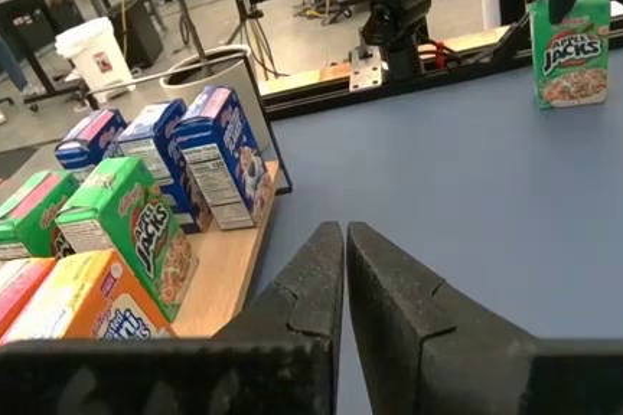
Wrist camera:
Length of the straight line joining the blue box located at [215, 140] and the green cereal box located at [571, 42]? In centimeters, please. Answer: Somewhere around 40.2 cm.
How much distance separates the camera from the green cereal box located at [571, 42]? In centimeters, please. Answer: Approximately 50.9 cm.
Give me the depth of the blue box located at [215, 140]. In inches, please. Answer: That's 16.0 in.
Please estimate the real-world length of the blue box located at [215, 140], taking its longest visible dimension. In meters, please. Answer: Best guess, 0.132 m.
